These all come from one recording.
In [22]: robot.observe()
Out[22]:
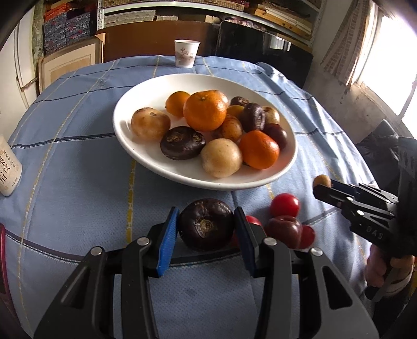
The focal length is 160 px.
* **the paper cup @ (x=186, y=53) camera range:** 355 mm
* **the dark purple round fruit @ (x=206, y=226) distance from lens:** 105 mm
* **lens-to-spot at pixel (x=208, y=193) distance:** 167 mm
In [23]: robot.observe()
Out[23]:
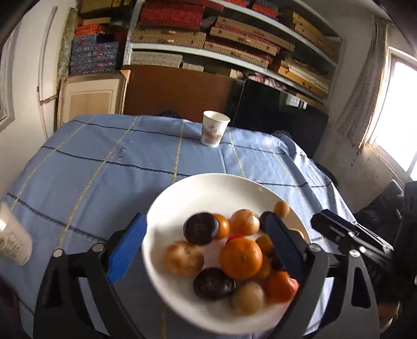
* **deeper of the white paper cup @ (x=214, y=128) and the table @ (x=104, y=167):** the white paper cup
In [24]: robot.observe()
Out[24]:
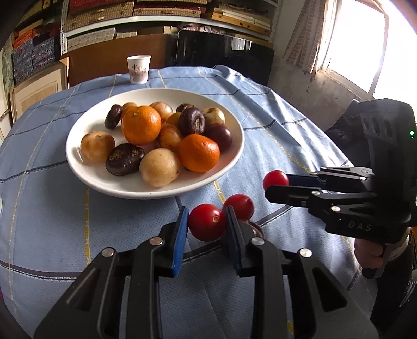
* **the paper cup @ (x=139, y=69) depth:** 360 mm
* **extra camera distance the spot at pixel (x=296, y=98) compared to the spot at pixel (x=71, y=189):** 1127 mm
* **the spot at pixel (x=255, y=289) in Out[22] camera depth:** 112 mm
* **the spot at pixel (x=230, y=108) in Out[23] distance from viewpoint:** 1193 mm
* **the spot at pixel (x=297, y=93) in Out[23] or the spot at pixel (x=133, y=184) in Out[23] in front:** the spot at pixel (x=133, y=184) in Out[23]
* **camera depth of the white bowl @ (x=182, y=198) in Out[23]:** 242 mm
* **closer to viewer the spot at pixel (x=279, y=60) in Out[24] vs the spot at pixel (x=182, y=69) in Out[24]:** the spot at pixel (x=182, y=69) in Out[24]
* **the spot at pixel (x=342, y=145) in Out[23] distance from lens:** 1115 mm
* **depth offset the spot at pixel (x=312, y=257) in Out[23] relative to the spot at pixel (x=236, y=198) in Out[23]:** -226 mm
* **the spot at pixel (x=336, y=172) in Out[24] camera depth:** 142 mm
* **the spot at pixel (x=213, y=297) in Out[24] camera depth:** 108 mm
